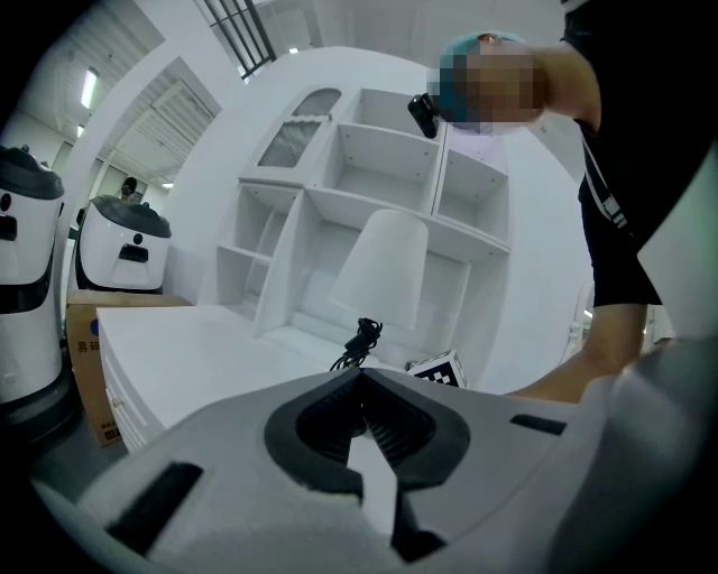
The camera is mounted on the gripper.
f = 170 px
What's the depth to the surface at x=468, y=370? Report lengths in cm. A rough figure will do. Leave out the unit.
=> 47
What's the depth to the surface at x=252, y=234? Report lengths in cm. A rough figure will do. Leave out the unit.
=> 65
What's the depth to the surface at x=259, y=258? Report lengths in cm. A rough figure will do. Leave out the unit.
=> 48
